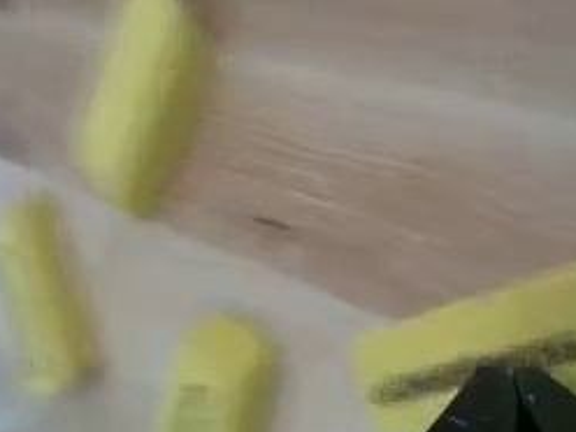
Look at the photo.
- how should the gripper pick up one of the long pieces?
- gently, across its narrow sides
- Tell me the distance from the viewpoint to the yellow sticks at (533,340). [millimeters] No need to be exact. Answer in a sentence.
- The yellow sticks at (533,340) sits 115 millimetres from the camera.
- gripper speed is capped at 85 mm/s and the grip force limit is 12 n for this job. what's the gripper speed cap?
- 85 mm/s
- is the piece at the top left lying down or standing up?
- it looks like it's lying down flat.
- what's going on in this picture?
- a blurry close-up shows several yellow pieces lying on a wood-look surface and a paler area, with a dark gripper tip at the lower right.
